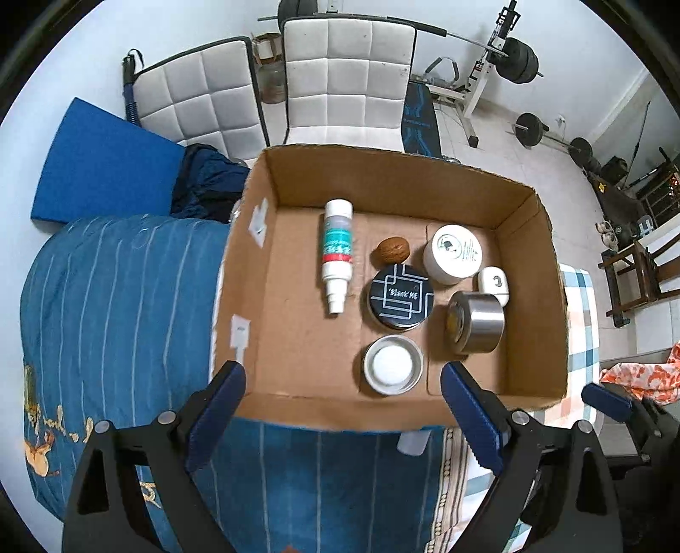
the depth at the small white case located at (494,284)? Close to 288 millimetres.
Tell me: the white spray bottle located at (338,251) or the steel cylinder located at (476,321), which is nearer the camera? The steel cylinder, it seems.
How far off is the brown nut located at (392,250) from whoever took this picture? Estimated at 289 millimetres.
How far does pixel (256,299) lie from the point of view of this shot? Roughly 271 millimetres from the viewpoint.
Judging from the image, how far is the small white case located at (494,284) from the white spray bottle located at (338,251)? 198 millimetres
